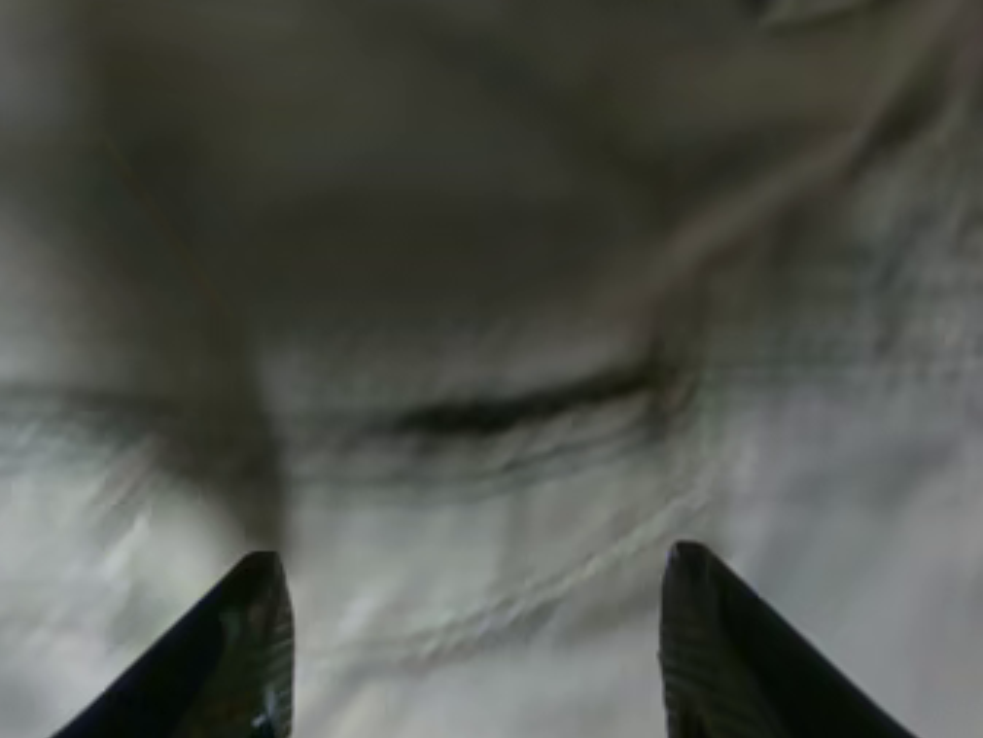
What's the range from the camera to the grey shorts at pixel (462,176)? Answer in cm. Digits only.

13.5

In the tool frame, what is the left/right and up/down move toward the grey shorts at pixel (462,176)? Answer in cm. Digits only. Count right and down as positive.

(-0.1, -2.8)

